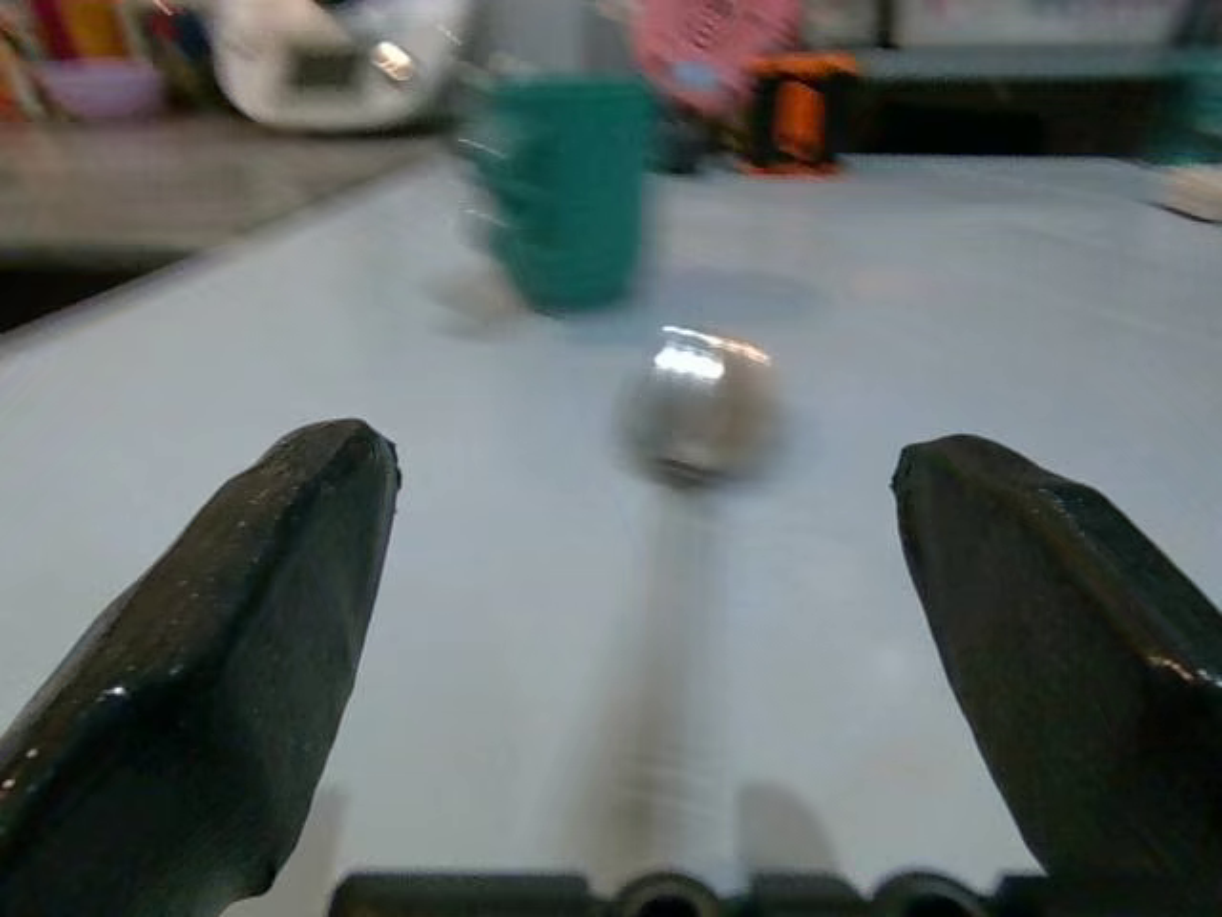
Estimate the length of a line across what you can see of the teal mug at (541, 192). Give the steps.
Real span ≈ 6.6 cm
Edge pixels: (485, 190), (644, 197)
Apparent span = √((644 - 485)² + (197 - 190)²) = 159 px
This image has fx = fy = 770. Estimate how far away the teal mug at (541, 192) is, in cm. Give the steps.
Depth = focal length · real span / apparent span = 770 · 6.6 / 159 = 32.0 cm
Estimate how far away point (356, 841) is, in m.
0.126
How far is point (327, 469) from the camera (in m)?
0.081
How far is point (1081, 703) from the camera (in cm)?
6.6
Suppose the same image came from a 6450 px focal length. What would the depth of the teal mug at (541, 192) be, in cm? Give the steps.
Depth = focal length · real span / apparent span = 6450 · 6.6 / 159 = 267.7 cm
